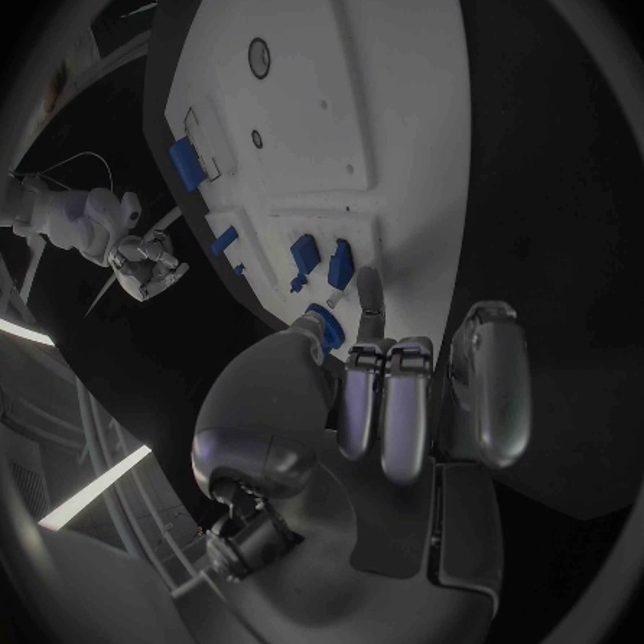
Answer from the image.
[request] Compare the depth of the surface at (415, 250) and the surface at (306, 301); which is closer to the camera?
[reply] The surface at (415, 250).
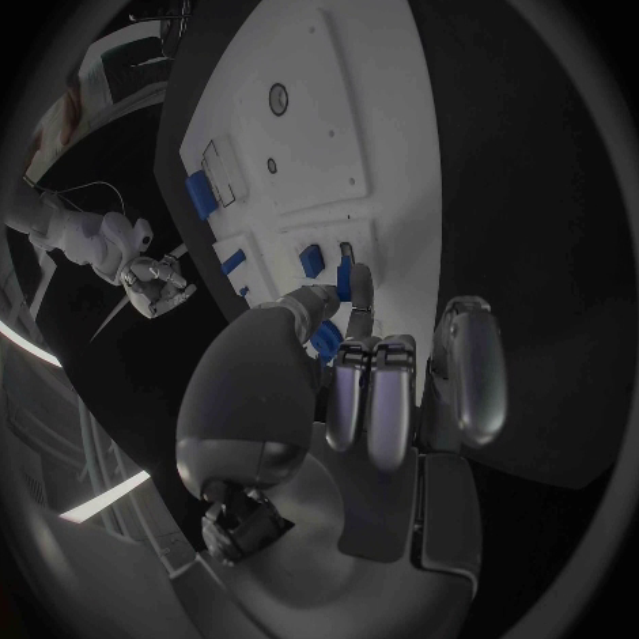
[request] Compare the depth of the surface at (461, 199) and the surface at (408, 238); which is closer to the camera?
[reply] The surface at (461, 199).
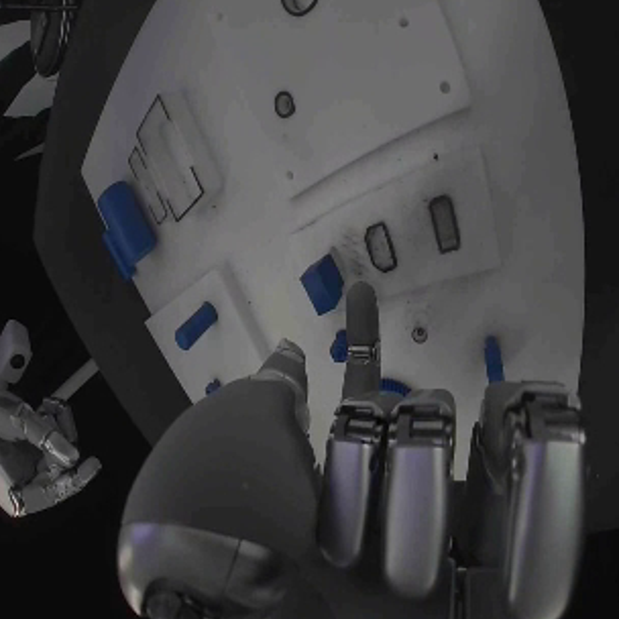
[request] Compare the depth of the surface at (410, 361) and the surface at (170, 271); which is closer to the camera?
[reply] The surface at (410, 361).
